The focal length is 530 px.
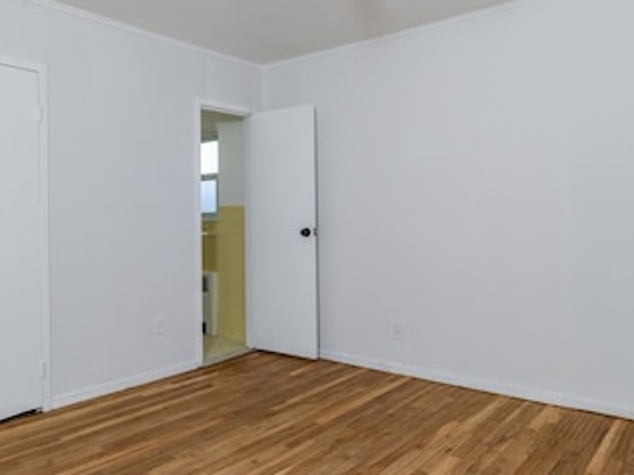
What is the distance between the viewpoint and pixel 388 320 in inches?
161

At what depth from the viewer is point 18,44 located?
9.62 feet

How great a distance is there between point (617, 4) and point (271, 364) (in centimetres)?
329

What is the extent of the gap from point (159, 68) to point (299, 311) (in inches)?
86.4

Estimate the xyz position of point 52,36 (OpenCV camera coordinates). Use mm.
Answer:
(-1660, -1255, 3103)

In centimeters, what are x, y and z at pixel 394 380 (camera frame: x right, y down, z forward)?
(53, 102, 387)

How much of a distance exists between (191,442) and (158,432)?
239 millimetres

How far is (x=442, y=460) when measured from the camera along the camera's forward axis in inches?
103

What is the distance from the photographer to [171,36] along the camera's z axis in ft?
12.5

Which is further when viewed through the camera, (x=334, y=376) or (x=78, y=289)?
(x=334, y=376)

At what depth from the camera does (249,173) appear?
4.60m

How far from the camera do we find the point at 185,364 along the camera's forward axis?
3.95 meters

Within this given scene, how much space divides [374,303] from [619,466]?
6.13 feet

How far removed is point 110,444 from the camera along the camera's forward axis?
2655 mm

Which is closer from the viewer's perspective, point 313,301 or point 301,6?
point 301,6

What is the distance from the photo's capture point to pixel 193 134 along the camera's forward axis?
13.1 ft

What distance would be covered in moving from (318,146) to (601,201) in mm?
2058

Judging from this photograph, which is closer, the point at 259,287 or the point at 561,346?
the point at 561,346

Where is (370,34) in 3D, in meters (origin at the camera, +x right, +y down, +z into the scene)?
(0.38, -1.51, 3.98)

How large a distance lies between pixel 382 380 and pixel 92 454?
206 cm

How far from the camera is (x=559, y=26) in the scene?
3.39 metres
